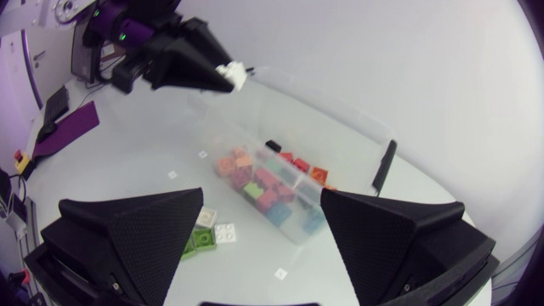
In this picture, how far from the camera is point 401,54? 36.5 cm.
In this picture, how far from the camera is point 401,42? 34.8 cm.
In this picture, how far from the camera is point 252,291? 22.3 cm.
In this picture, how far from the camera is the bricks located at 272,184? 23.4 cm.
